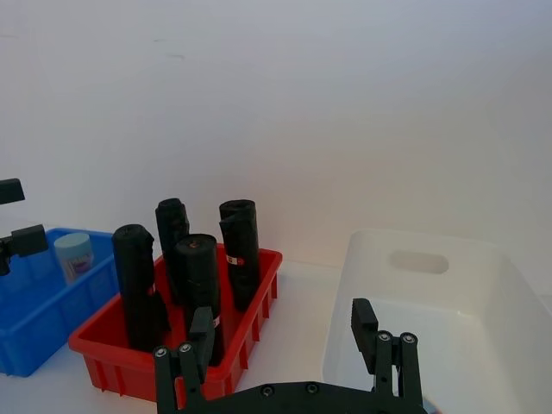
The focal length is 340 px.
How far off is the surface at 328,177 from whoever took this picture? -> 54.6 centimetres
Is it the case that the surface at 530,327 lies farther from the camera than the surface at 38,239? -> yes
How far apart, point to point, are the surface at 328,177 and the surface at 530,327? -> 31.8 centimetres
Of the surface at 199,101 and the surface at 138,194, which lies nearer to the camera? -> the surface at 199,101
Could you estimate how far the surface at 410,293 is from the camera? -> 48.6 centimetres
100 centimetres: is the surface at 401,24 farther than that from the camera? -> no
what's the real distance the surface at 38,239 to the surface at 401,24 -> 46.5 centimetres
